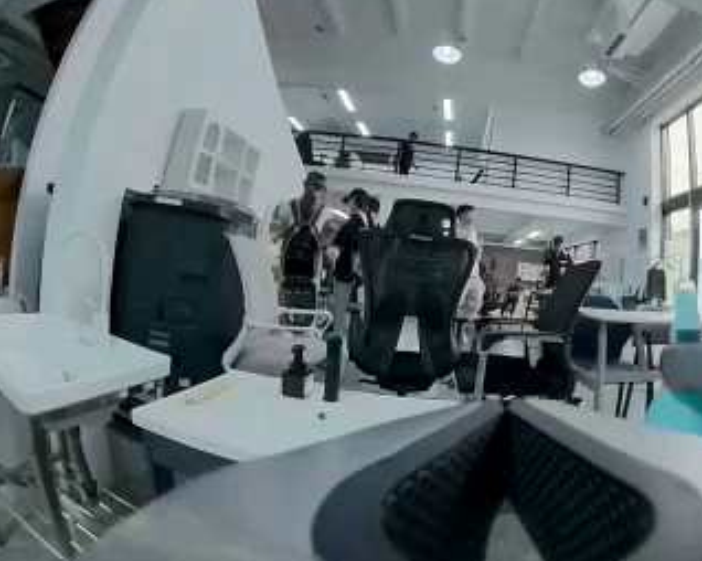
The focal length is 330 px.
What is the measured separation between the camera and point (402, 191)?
5.959m

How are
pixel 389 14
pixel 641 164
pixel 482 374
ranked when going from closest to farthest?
pixel 482 374 → pixel 641 164 → pixel 389 14

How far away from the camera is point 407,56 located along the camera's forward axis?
584.7 centimetres

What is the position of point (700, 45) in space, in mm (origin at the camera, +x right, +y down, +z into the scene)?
(4368, -3202, 2048)

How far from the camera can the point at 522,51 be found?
4.681m

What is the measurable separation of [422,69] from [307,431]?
6951mm

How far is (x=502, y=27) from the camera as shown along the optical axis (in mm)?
4385

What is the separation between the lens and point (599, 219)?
501.3 cm

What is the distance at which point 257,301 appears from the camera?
147.9 cm

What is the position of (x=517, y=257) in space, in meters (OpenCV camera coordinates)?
(3.290, -0.414, 6.123)

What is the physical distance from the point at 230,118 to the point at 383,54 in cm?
437.6

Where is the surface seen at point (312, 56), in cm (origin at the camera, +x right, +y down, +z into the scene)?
(-114.2, -461.6, 648.2)

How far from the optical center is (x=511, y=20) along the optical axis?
417.3cm

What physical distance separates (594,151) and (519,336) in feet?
20.728

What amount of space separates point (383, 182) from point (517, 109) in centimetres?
312.1

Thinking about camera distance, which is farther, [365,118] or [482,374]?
[365,118]

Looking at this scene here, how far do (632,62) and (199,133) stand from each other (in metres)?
6.527

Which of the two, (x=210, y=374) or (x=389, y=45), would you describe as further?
(x=389, y=45)

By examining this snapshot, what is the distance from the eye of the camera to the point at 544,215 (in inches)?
207.62

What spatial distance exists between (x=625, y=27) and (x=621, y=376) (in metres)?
4.791

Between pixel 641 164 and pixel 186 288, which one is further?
pixel 641 164

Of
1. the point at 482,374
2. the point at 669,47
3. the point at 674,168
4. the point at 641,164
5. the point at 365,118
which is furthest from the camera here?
the point at 365,118

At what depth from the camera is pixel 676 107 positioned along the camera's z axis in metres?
3.230
